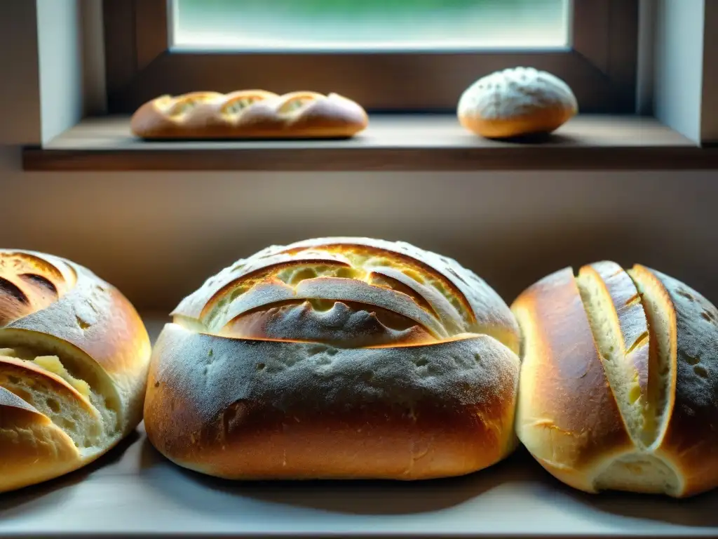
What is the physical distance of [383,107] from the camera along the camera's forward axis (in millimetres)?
1482

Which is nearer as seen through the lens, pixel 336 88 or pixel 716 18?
pixel 716 18

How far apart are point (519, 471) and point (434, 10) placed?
874 mm

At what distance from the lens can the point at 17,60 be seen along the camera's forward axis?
1.19 metres

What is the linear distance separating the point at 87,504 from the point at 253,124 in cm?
59

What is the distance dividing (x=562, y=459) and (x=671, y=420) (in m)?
0.11

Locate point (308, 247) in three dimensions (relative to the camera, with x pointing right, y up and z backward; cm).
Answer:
(-6, 3, -104)

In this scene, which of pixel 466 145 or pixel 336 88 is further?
pixel 336 88

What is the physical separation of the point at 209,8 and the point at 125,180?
0.39 meters

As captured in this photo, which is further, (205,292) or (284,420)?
(205,292)

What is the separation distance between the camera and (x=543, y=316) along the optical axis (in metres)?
1.01

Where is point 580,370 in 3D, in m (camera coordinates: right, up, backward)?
(0.23, -0.10, -0.87)

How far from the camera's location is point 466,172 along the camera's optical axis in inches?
49.0

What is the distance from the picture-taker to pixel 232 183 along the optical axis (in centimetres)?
126

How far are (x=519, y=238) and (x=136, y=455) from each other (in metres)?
0.65

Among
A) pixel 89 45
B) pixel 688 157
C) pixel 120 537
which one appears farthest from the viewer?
pixel 89 45

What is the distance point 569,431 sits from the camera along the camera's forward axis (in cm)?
84

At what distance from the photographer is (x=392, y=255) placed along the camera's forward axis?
39.5 inches

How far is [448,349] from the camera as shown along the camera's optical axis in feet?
2.88

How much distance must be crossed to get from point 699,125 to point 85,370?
2.85 ft

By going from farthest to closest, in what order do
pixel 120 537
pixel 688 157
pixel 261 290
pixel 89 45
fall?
1. pixel 89 45
2. pixel 688 157
3. pixel 261 290
4. pixel 120 537

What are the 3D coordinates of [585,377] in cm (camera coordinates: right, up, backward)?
(23, -11, -86)

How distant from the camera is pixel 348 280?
0.93 m
